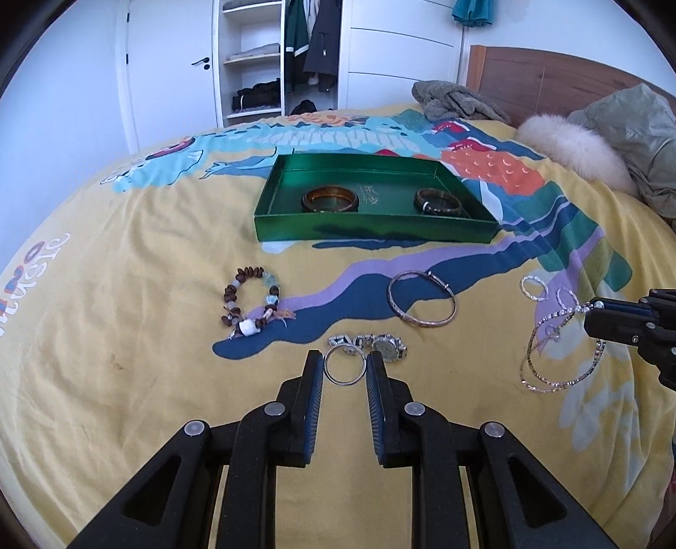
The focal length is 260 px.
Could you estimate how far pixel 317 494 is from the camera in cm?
12.0

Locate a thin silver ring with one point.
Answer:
(345, 364)

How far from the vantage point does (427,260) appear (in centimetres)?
28.0

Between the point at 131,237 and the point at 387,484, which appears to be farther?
the point at 131,237

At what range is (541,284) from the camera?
251 millimetres

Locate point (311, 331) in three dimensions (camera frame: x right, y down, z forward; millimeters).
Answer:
(-22, 46, 209)

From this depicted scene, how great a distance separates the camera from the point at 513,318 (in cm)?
21.9

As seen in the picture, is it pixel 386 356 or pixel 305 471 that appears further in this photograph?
pixel 386 356

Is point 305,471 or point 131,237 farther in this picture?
point 131,237

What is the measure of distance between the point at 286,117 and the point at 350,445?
43.13 inches

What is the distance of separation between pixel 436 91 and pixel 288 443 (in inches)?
39.66

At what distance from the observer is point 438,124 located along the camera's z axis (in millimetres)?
716

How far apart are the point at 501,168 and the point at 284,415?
57.3 centimetres

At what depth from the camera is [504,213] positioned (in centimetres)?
35.0

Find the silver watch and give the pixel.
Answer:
(383, 345)

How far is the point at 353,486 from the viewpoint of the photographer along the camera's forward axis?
124 millimetres

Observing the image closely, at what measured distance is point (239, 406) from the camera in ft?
0.532

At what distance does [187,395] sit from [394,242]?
26.1cm

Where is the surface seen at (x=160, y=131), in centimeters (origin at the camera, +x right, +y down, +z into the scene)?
(-153.7, -126.1, 166.4)
